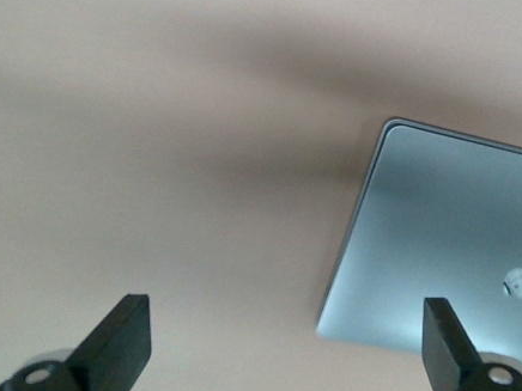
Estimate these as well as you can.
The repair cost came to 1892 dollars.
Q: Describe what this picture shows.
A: A shiny, blue-grey flat object with rounded corners, resembling a closed laptop, lies on a plain pale surface at the right, with two dark gripper fingers at the bottom edge.
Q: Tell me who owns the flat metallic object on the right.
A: I can't tell who owns it from the photo.
Q: how far left or right do the fingers have to go to be in line with the laptop seen at (x=516, y=257)
Use millimeters. No need to be exact. Positive means right.
A: 177
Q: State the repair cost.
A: 1892 dollars
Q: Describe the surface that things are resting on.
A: A plain, pale beige surface.
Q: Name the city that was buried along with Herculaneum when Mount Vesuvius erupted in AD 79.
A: Pompeii was buried along with Herculaneum in that eruption.
